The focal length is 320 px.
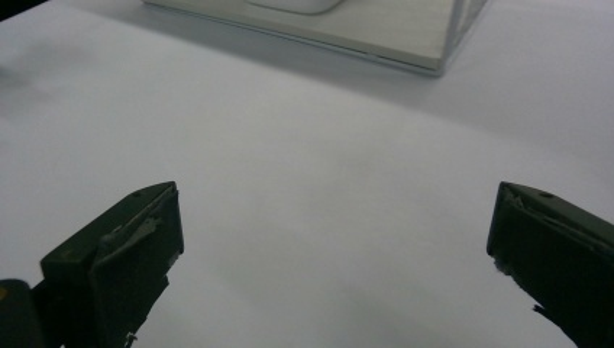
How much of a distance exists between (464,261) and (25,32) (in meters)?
0.548

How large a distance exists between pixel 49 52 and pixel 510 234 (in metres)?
0.470

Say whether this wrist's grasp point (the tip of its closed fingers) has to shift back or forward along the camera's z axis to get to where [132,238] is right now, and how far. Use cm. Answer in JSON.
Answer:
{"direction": "back", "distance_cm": 4.6}

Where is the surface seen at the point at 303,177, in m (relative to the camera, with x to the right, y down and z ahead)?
(-0.002, 0.003, 0.205)

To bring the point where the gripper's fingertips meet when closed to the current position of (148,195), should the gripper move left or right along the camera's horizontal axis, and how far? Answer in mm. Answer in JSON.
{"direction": "left", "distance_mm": 48}

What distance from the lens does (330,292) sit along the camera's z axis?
15.8cm

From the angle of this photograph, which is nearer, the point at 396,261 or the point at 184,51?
the point at 396,261

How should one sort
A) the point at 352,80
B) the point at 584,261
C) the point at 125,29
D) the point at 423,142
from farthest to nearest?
1. the point at 125,29
2. the point at 352,80
3. the point at 423,142
4. the point at 584,261

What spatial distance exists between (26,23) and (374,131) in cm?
49.1

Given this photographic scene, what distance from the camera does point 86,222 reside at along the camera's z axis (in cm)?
20.4

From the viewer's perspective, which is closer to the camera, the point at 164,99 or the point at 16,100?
the point at 164,99

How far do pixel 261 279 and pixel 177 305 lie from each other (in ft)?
0.149

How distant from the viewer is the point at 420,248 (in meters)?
0.165

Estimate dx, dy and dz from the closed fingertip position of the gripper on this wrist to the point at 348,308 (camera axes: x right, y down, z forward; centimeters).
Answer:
(1.1, 5.8, 3.9)

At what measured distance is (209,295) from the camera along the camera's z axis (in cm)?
16.5

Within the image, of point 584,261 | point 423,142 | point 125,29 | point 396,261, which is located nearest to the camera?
point 584,261

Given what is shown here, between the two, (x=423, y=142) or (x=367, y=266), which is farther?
(x=423, y=142)

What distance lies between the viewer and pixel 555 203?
74 mm

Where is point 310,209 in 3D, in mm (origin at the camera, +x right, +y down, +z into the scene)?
(2, 21, 189)

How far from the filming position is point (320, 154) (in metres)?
0.215

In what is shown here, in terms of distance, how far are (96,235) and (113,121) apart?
0.805ft

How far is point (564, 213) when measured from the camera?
0.070m

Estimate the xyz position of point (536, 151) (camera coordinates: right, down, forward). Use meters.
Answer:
(0.143, -0.014, 0.194)

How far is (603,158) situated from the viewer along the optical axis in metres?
0.185

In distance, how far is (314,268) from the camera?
16.6 cm

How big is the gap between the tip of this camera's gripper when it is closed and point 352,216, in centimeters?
7.4

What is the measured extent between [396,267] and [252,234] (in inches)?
3.21
